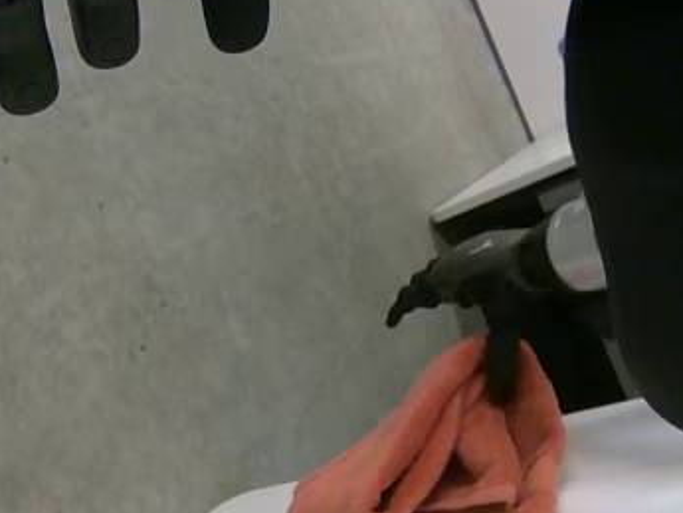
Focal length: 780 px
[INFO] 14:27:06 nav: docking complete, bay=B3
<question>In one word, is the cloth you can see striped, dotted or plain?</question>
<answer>Plain</answer>
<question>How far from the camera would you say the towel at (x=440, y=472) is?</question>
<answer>58.7 centimeters</answer>
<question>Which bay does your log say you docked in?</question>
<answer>The log says I docked in bay B3.</answer>
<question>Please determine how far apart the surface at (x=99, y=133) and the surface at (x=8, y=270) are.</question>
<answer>25.6 centimeters</answer>
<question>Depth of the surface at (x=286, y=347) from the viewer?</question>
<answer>115.4 centimeters</answer>
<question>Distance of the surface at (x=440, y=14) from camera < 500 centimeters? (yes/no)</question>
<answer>yes</answer>
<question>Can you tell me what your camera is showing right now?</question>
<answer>A dark robotic hand is holding an orange-red cloth by a white surface, with a grey floor below and dark fingertips at the top left.</answer>
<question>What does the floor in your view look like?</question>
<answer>It is a grey, slightly mottled floor with a few small dark specks.</answer>
